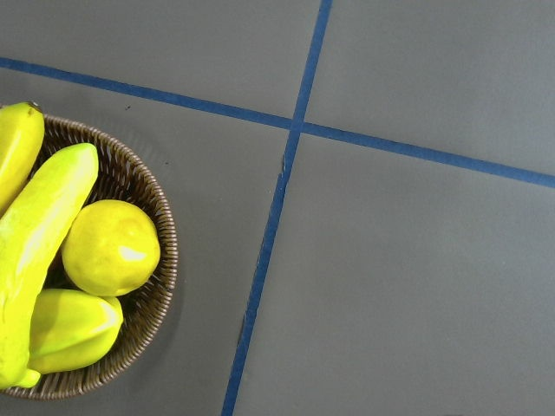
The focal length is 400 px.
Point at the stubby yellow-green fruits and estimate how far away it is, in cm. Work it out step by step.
Pixel: (109, 247)
Endpoints: (90, 294), (134, 206)
Size in the image = √((134 - 90)² + (294 - 206)²) = 98 px
Actual size ≈ 7.5 cm
Distance = focal length · actual size / size in the image = 400 · 7.5 / 98 = 30.6 cm
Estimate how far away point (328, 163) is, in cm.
36.1
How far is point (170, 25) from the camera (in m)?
0.378
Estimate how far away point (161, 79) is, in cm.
37.6
